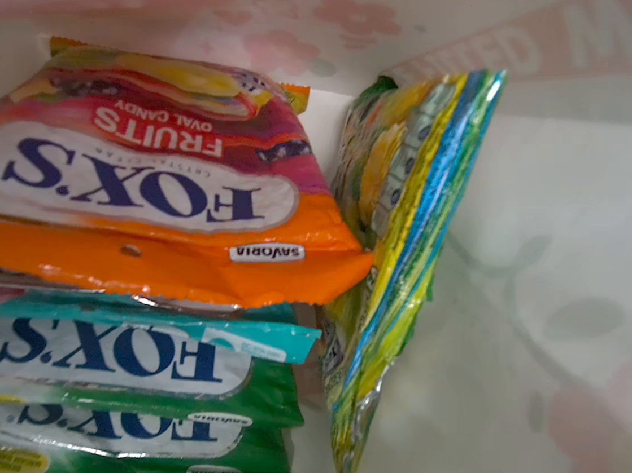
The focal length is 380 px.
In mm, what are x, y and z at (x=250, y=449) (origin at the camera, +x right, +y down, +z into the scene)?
(-29, 87, 153)

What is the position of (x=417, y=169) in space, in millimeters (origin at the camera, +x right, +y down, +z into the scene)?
(30, -18, 123)

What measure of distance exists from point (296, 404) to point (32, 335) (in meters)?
0.106

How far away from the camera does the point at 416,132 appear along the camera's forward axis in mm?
127

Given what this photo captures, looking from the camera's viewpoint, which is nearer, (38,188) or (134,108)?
(38,188)

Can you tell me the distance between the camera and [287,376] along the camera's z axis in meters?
0.155

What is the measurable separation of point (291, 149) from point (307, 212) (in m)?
0.039

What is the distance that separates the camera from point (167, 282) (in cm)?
10.8

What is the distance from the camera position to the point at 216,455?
14.8 cm

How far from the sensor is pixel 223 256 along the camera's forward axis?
0.125 m

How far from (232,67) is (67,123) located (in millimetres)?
90

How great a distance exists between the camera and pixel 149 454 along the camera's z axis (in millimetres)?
139

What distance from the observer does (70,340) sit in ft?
0.436

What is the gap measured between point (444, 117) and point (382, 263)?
44 mm

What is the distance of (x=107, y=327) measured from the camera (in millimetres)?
140

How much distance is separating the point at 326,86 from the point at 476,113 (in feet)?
0.446

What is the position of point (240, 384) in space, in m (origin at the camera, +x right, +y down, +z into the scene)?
(-0.031, 0.056, 0.143)

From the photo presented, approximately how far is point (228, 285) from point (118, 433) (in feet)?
0.277

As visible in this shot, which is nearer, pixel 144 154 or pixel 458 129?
pixel 458 129

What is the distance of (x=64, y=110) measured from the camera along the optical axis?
0.138 m

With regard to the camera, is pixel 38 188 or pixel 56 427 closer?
pixel 38 188
